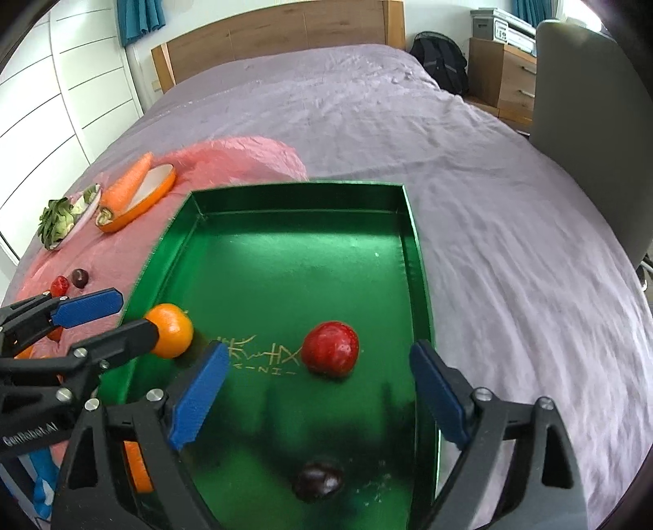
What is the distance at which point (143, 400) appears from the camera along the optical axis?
6.2 centimetres

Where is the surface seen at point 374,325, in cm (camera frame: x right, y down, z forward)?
(3.7, 3.5, 16.4)

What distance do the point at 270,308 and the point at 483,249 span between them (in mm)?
186

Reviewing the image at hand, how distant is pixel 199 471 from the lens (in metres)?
0.109

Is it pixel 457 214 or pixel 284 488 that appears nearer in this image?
pixel 284 488

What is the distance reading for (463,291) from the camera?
16.8cm

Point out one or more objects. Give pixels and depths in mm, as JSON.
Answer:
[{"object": "red fruit", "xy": [332, 349], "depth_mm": 130}]

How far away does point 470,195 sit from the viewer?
9.27 inches

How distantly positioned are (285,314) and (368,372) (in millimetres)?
70

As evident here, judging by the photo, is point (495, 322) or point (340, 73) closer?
point (495, 322)

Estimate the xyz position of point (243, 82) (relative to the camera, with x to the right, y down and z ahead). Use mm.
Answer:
(-317, -799, 796)

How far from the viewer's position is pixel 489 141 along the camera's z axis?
326 mm

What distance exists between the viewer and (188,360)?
15.7cm

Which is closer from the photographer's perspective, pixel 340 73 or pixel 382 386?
pixel 382 386

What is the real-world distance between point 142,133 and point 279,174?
2.731 ft

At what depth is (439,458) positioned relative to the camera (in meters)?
0.087

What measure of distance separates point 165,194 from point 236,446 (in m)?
0.349

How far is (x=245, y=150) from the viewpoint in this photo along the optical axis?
0.927 feet
